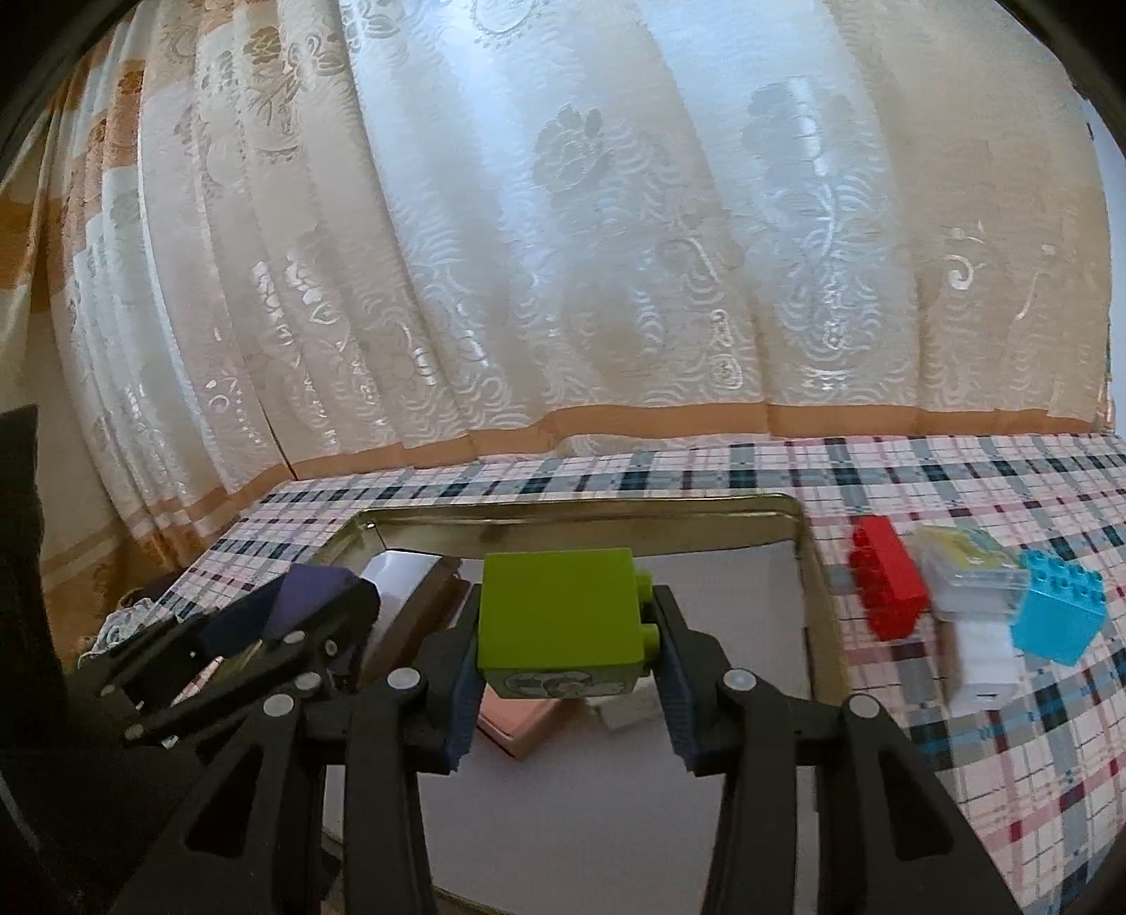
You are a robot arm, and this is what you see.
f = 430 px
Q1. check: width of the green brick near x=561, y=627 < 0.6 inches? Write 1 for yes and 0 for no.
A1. 0

